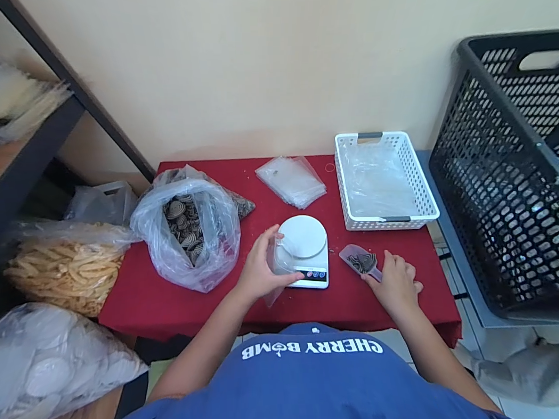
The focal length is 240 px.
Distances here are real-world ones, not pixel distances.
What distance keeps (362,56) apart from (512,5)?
0.944 ft

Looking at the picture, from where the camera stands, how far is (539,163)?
0.339 meters

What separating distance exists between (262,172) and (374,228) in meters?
0.358

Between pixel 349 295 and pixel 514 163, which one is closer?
pixel 514 163

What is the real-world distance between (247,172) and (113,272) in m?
0.452

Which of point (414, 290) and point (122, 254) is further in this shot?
point (122, 254)

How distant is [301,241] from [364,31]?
21.09 inches

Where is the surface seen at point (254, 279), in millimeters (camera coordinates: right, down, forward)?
(-43, 119, 404)

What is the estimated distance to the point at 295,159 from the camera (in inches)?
29.80

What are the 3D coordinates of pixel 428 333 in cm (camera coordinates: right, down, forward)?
(24.5, 20.3, 39.1)

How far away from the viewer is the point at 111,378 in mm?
605

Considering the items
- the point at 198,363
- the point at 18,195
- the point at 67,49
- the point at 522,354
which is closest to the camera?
the point at 198,363

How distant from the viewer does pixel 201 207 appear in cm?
61.5

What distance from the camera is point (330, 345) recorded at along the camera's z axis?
0.299 m

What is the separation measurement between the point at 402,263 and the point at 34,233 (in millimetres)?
851

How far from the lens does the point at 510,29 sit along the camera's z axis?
49.9 centimetres

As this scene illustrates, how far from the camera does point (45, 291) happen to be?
576mm

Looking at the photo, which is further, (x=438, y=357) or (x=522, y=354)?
(x=522, y=354)

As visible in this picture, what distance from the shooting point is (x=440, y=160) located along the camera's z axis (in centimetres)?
61.7

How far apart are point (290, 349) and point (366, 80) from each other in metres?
0.668

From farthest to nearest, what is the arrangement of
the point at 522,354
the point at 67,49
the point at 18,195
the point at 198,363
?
the point at 522,354 → the point at 67,49 → the point at 18,195 → the point at 198,363

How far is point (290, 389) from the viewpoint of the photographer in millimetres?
238

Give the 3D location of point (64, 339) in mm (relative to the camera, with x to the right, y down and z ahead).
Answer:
(-462, 281, 514)
